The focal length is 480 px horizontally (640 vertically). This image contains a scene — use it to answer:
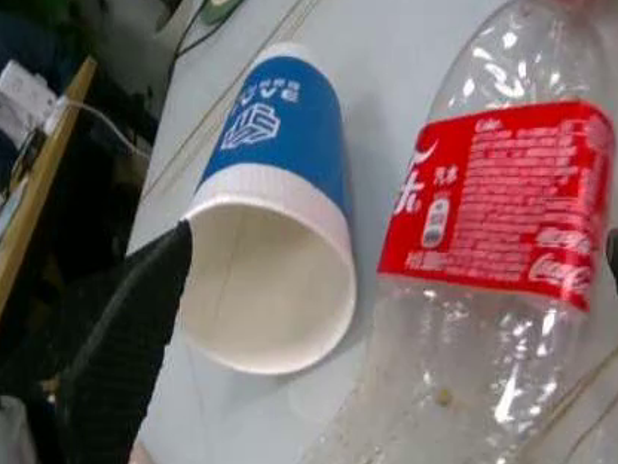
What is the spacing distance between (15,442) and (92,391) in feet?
0.047

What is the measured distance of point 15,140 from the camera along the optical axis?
2.039 m

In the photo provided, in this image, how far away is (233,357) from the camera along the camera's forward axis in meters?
0.240

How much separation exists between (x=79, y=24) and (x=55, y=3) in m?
0.120

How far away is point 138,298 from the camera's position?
9.8 cm

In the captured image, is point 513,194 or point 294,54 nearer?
point 513,194

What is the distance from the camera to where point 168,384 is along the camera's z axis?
322mm

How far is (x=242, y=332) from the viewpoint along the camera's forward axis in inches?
9.55

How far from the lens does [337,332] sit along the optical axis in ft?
0.707

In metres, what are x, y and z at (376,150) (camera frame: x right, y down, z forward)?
(0.037, -0.033, 0.258)

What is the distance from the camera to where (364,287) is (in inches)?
8.76

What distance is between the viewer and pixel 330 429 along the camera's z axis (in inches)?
7.88

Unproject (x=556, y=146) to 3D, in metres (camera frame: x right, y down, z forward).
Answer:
(0.070, -0.018, 0.129)

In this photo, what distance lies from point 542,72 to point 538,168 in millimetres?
27

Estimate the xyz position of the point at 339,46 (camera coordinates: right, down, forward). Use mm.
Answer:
(22, -97, 333)

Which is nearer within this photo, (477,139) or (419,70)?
(477,139)

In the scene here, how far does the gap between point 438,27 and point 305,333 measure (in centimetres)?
14.4

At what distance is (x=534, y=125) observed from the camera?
13.6 cm

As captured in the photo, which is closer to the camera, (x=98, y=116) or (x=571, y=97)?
(x=571, y=97)

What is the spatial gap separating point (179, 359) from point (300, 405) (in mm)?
130

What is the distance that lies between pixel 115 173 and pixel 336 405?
2.071 meters

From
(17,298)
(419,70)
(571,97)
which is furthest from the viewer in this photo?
(17,298)

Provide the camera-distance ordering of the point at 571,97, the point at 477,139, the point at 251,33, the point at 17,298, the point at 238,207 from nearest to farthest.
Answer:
the point at 571,97 → the point at 477,139 → the point at 238,207 → the point at 251,33 → the point at 17,298
